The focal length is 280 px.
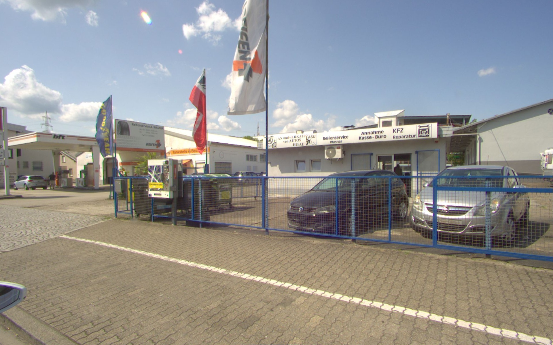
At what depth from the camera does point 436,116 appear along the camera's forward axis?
224ft

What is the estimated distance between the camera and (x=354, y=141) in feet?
45.8

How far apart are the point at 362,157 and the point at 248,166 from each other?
22.8 metres

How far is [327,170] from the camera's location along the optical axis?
15404 mm

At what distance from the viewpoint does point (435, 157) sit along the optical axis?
1273 cm

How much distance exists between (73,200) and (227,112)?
15.1 metres

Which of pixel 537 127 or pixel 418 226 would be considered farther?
pixel 537 127

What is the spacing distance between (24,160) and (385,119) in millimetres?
76460

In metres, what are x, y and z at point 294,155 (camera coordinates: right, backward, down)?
(1.02, -16.45, -1.25)

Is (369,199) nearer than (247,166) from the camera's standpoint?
Yes

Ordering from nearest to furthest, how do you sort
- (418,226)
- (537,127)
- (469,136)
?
(418,226) → (537,127) → (469,136)

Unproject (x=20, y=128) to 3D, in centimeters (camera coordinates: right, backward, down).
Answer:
(-4243, -4677, -791)

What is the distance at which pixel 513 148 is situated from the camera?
26373 mm

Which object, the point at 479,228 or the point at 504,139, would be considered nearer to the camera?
the point at 479,228

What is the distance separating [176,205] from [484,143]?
30.4m

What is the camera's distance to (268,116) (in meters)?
6.31

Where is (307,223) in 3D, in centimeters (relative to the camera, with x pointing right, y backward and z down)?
(68, -630, 98)

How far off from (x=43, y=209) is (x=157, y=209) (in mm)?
7021

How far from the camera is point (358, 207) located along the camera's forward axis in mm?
5232

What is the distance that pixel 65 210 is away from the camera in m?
11.6

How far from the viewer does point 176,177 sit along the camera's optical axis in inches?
301

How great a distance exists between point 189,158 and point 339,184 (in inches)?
1133

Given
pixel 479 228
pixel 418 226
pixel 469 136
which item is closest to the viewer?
pixel 479 228
